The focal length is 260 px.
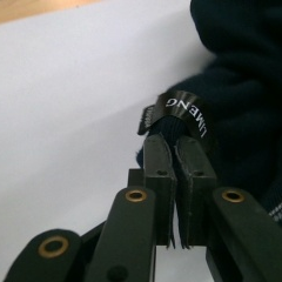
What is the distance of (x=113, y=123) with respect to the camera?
0.230 meters

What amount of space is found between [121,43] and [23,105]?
136 millimetres

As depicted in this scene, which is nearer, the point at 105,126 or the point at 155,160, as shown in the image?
the point at 155,160

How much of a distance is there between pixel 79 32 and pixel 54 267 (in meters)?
0.308

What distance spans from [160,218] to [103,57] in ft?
0.789

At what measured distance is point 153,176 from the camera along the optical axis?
0.080 m

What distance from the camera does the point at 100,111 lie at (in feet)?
0.778

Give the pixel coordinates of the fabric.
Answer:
(260,118)

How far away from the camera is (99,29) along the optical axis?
1.038ft

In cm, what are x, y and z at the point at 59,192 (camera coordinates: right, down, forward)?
(-6.0, 3.7, 18.7)

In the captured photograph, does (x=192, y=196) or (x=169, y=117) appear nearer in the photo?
(x=192, y=196)

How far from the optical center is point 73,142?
0.214 m

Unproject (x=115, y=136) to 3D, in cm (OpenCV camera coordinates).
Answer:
(-2.2, -0.4, 22.1)

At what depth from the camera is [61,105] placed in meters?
0.238

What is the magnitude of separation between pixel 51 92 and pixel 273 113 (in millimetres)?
194

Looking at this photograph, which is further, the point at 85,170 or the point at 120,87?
the point at 120,87

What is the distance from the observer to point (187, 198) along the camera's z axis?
0.082m

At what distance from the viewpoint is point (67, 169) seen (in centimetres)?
19.8
